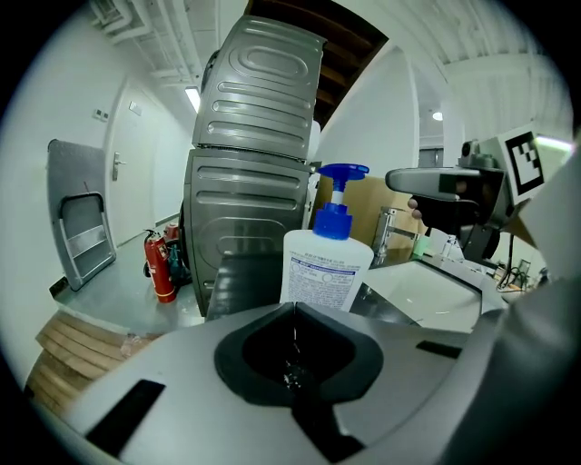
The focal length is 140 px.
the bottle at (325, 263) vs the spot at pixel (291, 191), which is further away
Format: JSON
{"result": "spot at pixel (291, 191)"}
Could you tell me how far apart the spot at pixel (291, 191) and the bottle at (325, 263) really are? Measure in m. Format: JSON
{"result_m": 0.520}
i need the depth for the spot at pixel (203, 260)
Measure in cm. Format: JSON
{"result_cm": 52.9}
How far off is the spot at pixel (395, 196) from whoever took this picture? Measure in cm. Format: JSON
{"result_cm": 44.2}
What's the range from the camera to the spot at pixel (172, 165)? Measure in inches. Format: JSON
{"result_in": 77.8}
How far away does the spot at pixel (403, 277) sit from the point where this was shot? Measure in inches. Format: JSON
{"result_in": 13.0}
